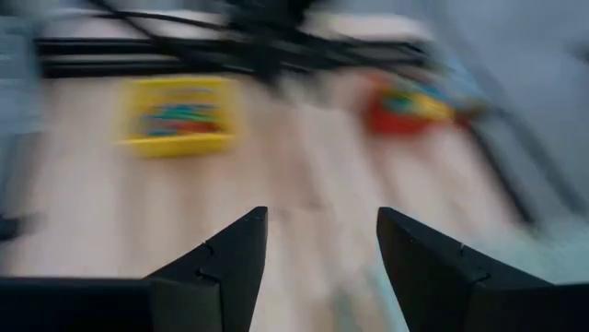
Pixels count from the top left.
How much should the claw move across and up or down to aim at the yellow basket at pixel <152, 92>?
left: 23.0 cm and up: 0.4 cm
What is the depth gap between the gripper fingertips and the yellow basket at pixel <152, 92>, along the approach direction only?
37.0 cm
